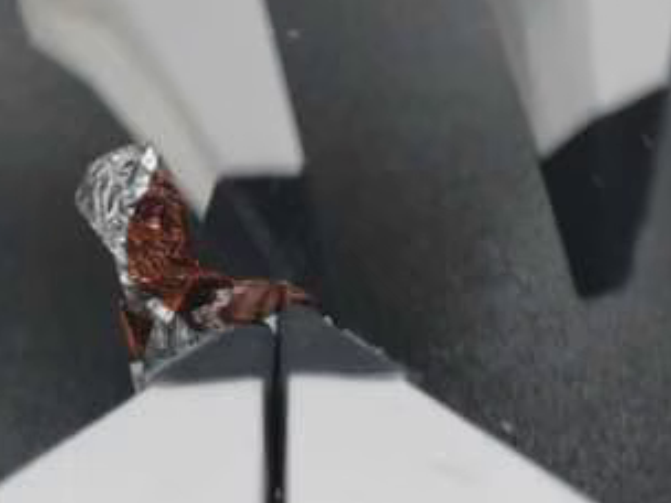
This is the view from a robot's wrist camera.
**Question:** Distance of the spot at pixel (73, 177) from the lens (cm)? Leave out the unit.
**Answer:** 38.3

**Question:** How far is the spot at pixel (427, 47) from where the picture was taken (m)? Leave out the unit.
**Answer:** 0.405

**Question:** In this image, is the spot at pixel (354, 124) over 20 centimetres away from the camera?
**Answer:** yes

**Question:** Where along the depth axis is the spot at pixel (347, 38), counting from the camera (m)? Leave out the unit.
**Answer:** 0.408

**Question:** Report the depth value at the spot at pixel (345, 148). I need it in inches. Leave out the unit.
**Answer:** 15.2

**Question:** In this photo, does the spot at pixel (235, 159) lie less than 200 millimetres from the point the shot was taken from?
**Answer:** yes

